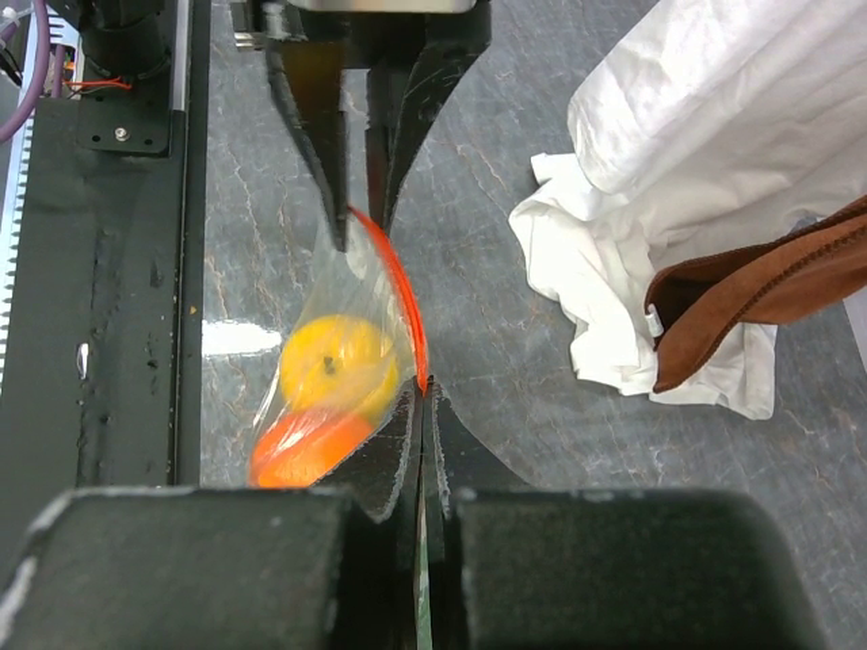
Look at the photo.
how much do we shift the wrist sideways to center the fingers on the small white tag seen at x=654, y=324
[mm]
202 millimeters to the right
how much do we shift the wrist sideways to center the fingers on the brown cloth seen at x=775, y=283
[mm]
214 millimeters to the right
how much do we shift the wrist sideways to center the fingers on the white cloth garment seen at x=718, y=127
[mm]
198 millimeters to the right
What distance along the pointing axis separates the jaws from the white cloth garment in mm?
~250 millimeters
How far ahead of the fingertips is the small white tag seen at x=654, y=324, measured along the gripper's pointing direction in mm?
~222 millimeters
